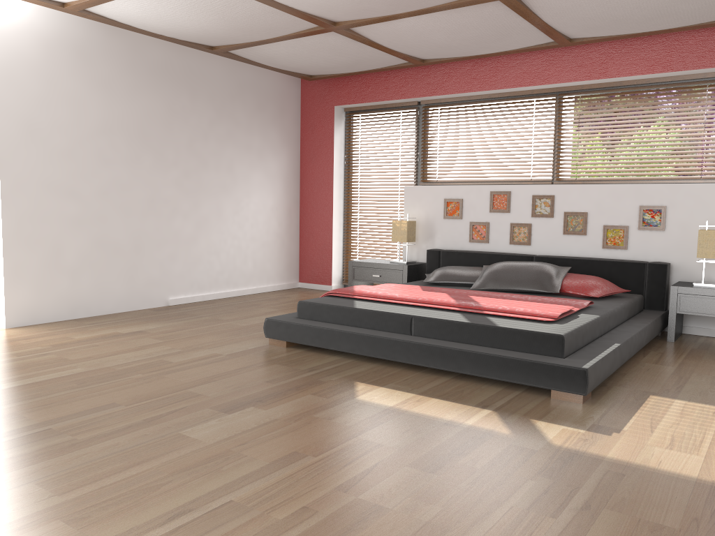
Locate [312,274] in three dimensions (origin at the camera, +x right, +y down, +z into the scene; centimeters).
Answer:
(-53, 8, 732)

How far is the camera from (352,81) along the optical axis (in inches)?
268

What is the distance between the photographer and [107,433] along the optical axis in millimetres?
2586

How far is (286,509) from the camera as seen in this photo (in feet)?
6.44

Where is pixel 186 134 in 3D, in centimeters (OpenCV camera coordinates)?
(-164, -128, 593)

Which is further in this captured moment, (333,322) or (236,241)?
(236,241)

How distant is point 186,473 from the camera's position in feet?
7.25

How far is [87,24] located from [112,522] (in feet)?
14.6

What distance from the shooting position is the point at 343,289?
4.57 metres

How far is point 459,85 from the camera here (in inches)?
240

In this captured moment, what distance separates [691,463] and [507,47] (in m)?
3.94

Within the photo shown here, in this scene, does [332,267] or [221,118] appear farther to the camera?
[332,267]

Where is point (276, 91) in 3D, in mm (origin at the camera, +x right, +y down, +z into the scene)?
(-907, -1965, 6903)

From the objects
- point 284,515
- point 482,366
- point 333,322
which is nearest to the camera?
point 284,515

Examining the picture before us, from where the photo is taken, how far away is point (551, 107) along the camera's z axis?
18.9 ft

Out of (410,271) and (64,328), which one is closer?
(64,328)

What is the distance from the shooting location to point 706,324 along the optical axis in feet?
16.1

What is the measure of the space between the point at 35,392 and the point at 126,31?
11.4 ft

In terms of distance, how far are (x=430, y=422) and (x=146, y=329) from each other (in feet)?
9.18

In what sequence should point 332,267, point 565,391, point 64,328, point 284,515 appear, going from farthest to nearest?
point 332,267 → point 64,328 → point 565,391 → point 284,515

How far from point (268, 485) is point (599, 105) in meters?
4.79

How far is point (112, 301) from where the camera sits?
542 cm

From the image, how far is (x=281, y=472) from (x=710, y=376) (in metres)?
2.77
